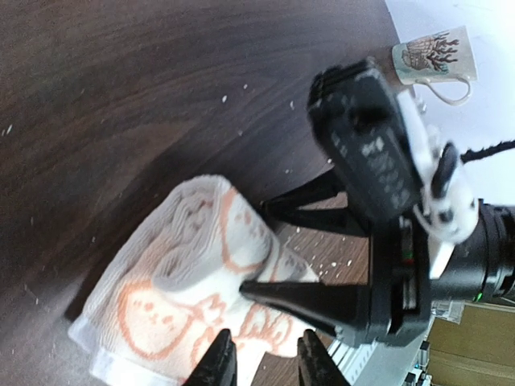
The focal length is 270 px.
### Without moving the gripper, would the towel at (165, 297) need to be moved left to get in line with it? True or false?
false

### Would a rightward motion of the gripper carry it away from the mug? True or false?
false

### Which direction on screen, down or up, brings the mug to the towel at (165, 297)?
down

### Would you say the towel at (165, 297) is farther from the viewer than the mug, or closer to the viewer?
closer

